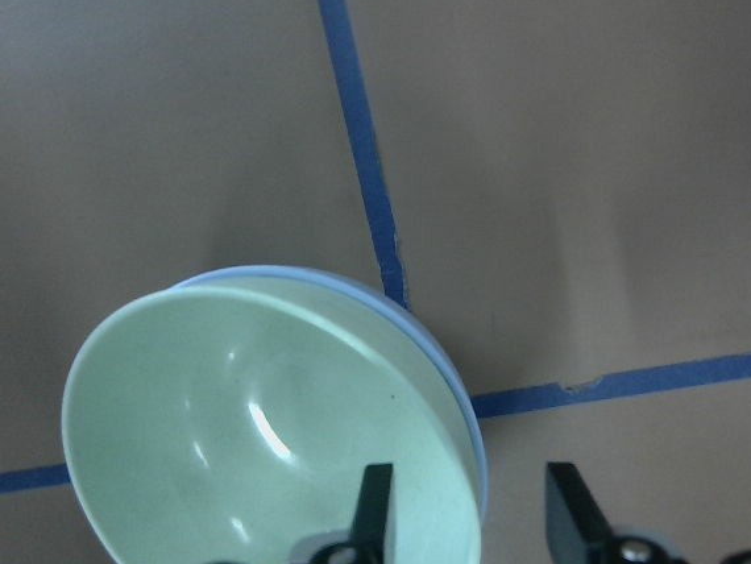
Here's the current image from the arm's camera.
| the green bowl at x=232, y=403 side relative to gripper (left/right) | Left |
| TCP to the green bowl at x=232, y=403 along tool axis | 0.08 meters |
